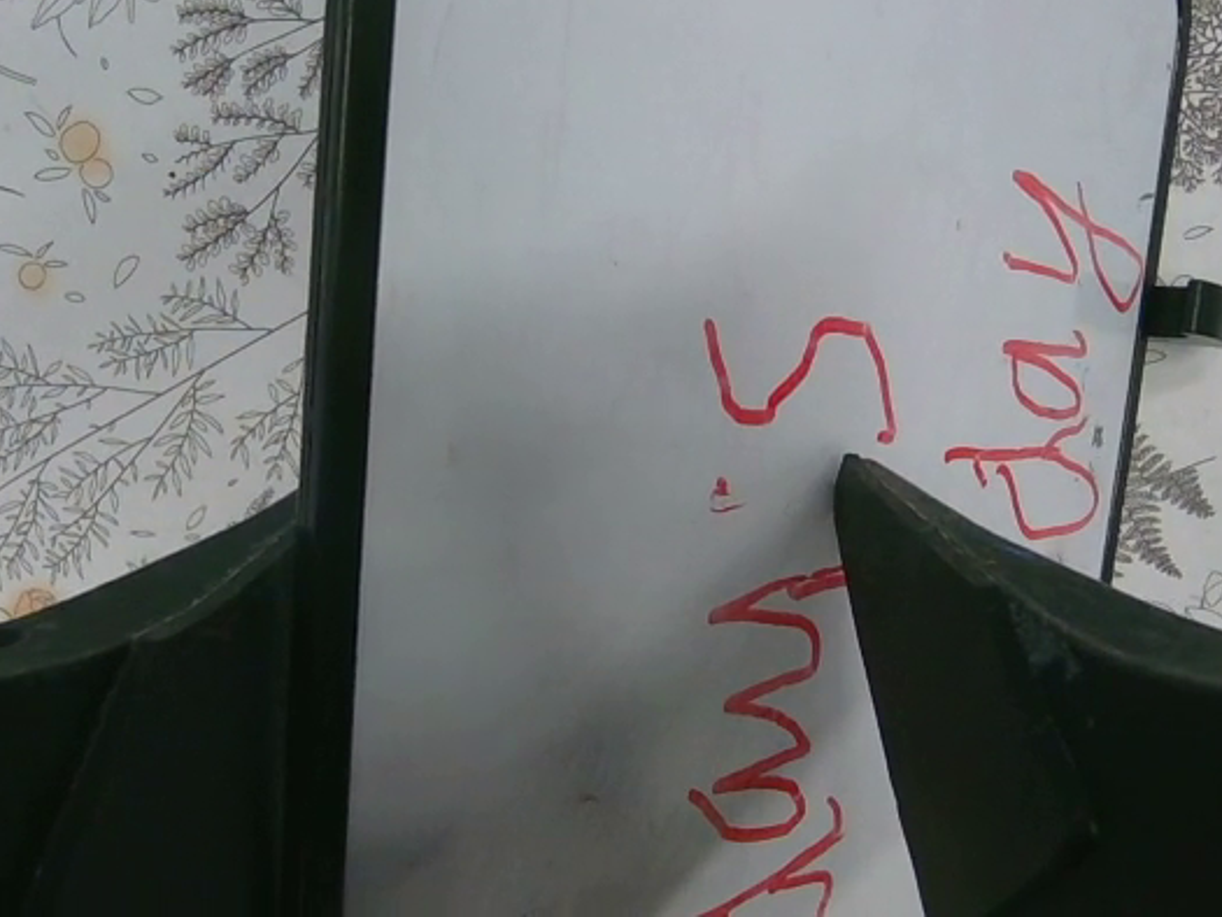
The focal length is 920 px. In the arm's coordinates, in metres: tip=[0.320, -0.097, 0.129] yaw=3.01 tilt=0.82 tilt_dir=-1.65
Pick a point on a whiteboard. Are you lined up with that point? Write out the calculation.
Whiteboard: pixel (778, 101)
Spot straight below the gripper: (620, 477)
Gap right in the picture ≈ 0.024 m
Gap up in the picture ≈ 0.060 m
Picture right, in the arm's axes = (cos(yaw), sin(yaw)) = (cos(3.01), sin(3.01)) = (-0.991, 0.131)
Picture up, in the arm's axes = (-sin(yaw), cos(yaw)) = (-0.131, -0.991)
Move = gap right · picture right + gap up · picture up = 0.024 · (-0.991, 0.131) + 0.060 · (-0.131, -0.991) = (-0.032, -0.056) m
Target = tip + move = (0.320, -0.097) + (-0.032, -0.056) = (0.288, -0.153) m
Length of the move = √((-0.032)² + (-0.056)²) = 0.064 m
Lined up (within 0.02 m)? 0.064 ≥ 0.02, so no
